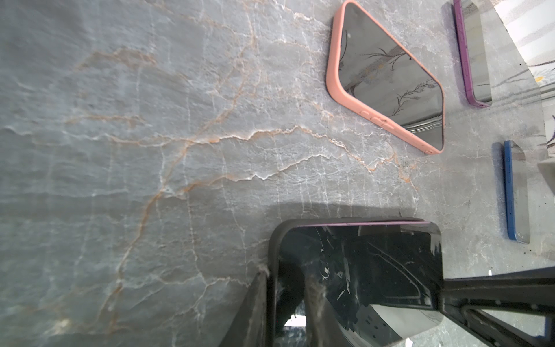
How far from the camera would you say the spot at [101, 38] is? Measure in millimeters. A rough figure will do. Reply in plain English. Approximately 79 millimetres.
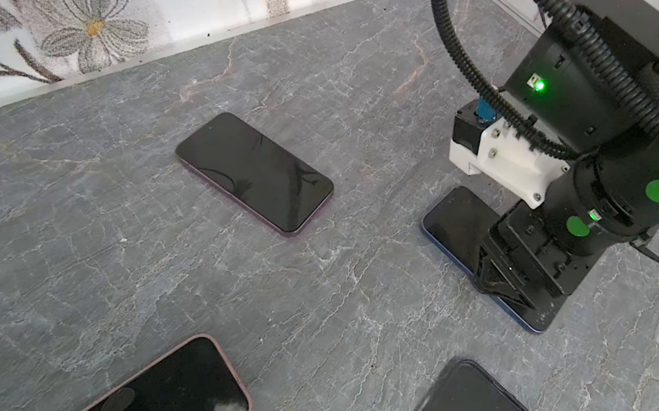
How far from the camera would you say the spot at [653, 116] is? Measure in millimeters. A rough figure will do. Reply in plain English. Approximately 158 millimetres.
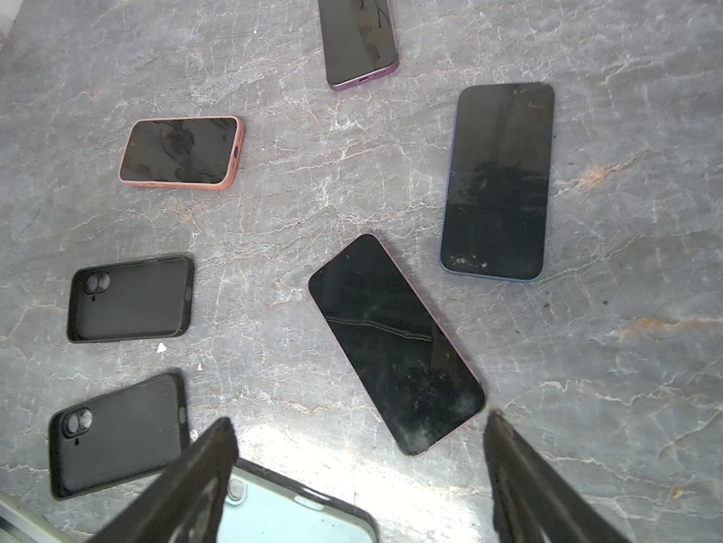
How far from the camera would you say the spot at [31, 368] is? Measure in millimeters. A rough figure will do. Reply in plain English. Approximately 334 millimetres.
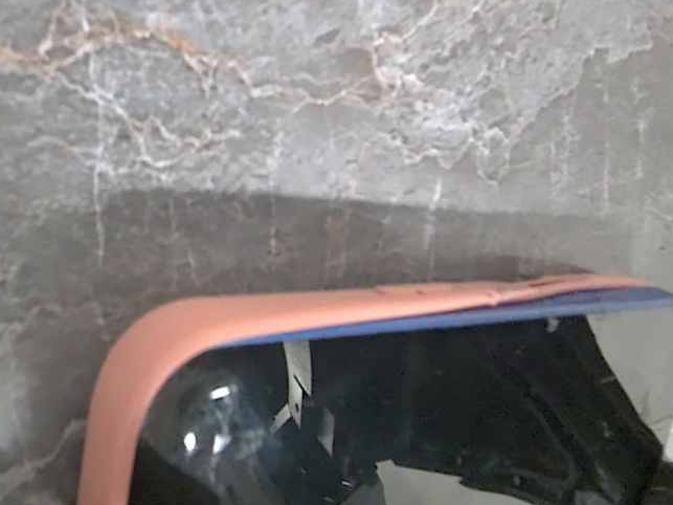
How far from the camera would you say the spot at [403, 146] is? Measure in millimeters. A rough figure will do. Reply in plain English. Approximately 137 millimetres.
